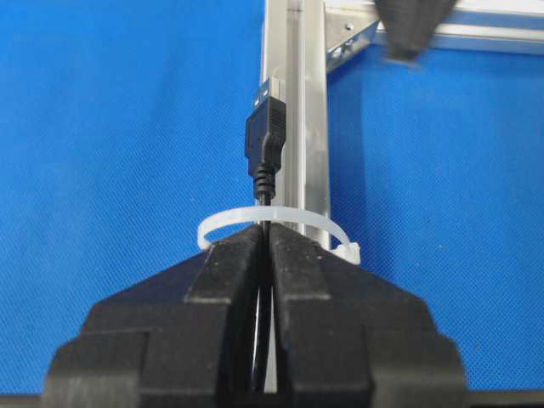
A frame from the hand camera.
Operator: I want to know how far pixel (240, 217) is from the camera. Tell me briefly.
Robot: Looking through the camera, pixel (240, 217) is about 15.8 centimetres away.
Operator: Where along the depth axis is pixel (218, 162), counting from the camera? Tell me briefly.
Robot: The camera sees pixel (218, 162) at a depth of 25.9 centimetres.
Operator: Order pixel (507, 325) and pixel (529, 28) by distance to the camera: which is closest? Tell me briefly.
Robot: For pixel (507, 325) versus pixel (529, 28), closer to the camera is pixel (507, 325).
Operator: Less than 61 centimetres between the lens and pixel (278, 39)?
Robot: Yes.
